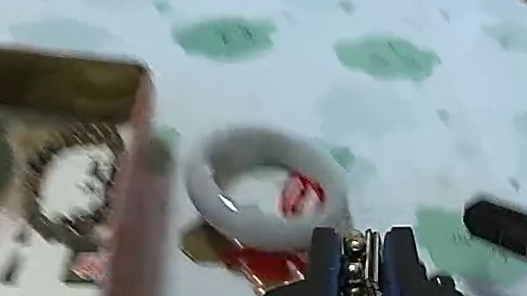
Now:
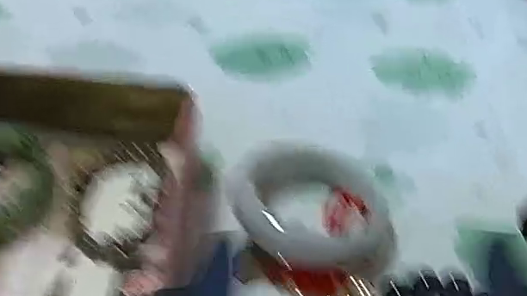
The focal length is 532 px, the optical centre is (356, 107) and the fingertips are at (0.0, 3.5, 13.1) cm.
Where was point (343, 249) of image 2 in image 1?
[297, 233]
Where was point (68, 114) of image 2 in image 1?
[27, 92]
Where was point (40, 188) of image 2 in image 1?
out of view
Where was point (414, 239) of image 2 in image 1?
[371, 223]
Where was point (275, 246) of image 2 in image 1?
[229, 227]
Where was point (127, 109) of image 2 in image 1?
[85, 87]
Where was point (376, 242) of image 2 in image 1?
[331, 226]
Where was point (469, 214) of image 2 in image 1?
[428, 200]
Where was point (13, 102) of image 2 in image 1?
out of view
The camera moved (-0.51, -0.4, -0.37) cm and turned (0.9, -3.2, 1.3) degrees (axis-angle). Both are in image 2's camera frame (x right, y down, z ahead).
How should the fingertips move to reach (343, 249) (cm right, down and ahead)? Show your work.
Match in image 1: (297, 233)
Lens distortion: too large to triangulate
Depth by eye ~ 21.2 cm
Right of the camera = (x - centre x) * depth / focal length = (343 - 356) * 21.2 / 532 = -0.5 cm
Down from the camera = (y - centre y) * depth / focal length = (249 - 107) * 21.2 / 532 = 5.7 cm
From the fingertips = (right, down, depth) - fingertips = (-0.5, 5.7, 21.2) - (0.0, 3.5, 13.1) = (-0.5, 2.2, 8.1) cm
Between the fingers? no
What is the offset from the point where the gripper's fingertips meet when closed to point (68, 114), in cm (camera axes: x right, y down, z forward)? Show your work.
Match in image 1: (27, 92)
Lens distortion: too large to triangulate
Depth by eye ~ 25.0 cm
Right of the camera ~ -15.1 cm
Down from the camera ~ 0.4 cm
From the fingertips = (right, down, depth) - fingertips = (-15.1, 0.4, 25.0) - (0.0, 3.5, 13.1) = (-15.1, -3.1, 11.9) cm
Between the fingers? no
